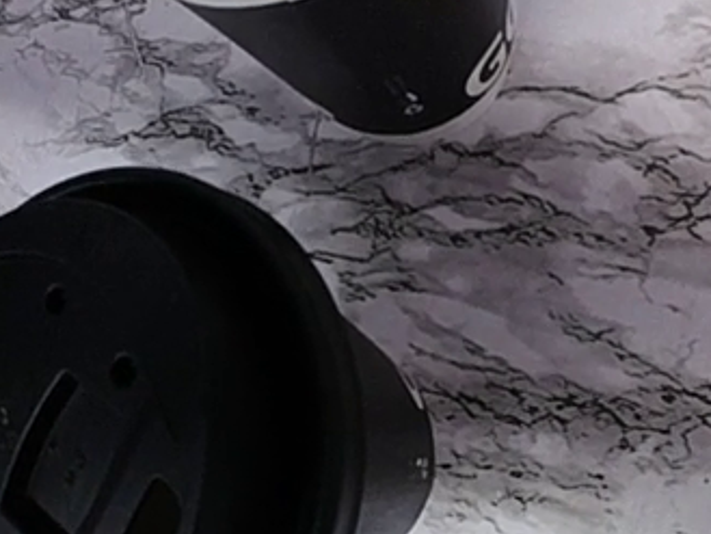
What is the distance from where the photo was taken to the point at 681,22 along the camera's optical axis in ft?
0.663

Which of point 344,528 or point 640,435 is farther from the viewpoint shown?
point 640,435

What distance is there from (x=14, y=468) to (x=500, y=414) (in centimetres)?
13.2

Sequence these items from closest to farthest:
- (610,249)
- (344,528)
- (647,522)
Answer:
(344,528) → (647,522) → (610,249)

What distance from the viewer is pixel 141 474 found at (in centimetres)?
8.9

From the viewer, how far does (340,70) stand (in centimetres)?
16.8

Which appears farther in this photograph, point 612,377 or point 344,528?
point 612,377

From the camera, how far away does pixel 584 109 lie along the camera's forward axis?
206 millimetres

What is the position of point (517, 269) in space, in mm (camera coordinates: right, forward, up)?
(45, 202, 0)

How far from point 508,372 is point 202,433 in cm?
12.5

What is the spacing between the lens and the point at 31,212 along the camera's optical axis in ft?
0.348

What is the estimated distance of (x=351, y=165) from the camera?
0.228m

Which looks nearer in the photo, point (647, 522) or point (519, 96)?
point (647, 522)

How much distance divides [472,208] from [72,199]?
0.131 meters

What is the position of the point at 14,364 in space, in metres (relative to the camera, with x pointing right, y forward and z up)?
(-0.050, 0.100, -0.014)

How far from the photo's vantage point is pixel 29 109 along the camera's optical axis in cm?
28.9

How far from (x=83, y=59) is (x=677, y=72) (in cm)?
22.2

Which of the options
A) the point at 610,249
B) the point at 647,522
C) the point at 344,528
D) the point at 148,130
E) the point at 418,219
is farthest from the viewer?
the point at 148,130

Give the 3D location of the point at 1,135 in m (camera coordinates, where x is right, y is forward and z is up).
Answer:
(-0.150, 0.291, 0.058)

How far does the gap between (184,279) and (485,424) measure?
0.123 meters

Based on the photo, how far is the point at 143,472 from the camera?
0.089 m

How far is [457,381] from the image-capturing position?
0.200 m

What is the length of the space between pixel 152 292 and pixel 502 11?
0.426ft
